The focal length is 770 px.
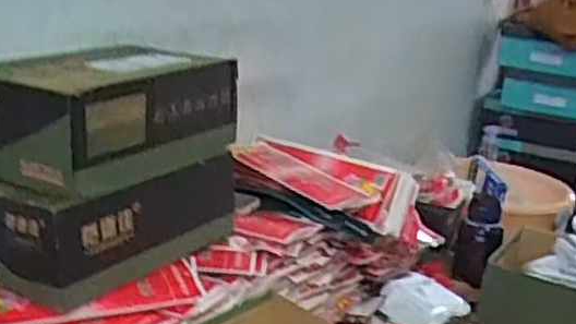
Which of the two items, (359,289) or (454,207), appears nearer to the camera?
(359,289)

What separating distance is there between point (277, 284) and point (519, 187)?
1106 mm

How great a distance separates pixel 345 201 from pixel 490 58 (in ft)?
5.483

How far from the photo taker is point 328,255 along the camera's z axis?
122.9cm

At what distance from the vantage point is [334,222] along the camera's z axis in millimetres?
1230

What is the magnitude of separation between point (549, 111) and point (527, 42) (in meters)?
0.264

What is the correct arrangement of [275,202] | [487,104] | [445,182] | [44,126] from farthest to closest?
1. [487,104]
2. [445,182]
3. [275,202]
4. [44,126]

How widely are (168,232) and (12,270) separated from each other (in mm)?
206

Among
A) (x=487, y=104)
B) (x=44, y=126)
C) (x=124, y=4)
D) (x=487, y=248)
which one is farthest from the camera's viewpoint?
(x=487, y=104)

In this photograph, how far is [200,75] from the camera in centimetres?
100.1

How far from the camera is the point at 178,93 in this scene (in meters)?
0.972

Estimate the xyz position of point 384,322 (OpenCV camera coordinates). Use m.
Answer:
(0.169, 0.281, 1.341)

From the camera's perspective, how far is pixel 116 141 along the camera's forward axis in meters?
0.919

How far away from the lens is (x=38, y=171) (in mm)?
876

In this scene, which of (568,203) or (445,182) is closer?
(445,182)

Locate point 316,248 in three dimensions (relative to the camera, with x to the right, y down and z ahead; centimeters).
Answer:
(4.4, 13.2, 117.6)

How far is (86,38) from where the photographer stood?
114.7 centimetres

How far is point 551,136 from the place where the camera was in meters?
2.638

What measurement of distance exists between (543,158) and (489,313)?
1.470 metres

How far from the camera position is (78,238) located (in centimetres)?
86.2

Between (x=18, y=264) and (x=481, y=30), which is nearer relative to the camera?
(x=18, y=264)

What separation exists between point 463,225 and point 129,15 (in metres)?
0.801

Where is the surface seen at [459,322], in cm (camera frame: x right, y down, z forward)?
(30.2, 28.2, 134.3)
